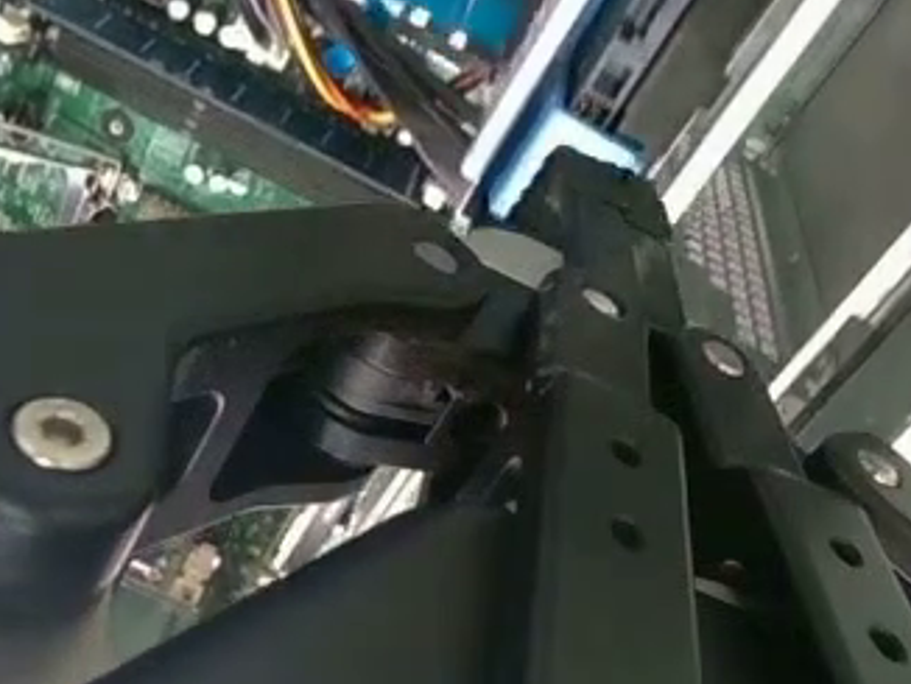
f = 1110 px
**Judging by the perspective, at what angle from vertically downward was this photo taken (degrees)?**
35 degrees.

